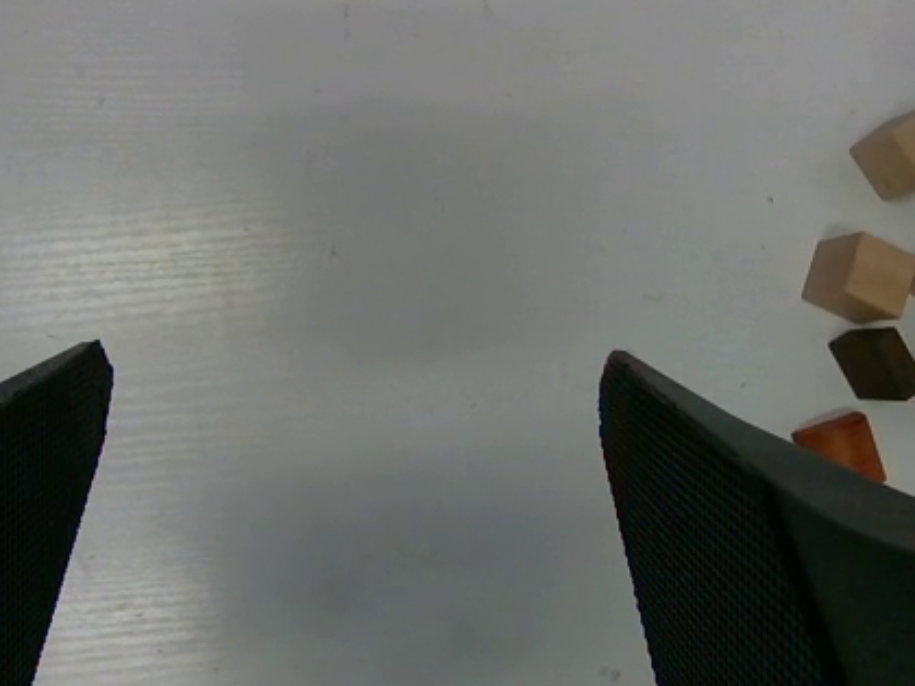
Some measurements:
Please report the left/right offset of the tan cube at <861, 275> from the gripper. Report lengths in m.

Probably 0.210 m right.

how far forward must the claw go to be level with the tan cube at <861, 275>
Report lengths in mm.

Close to 148 mm.

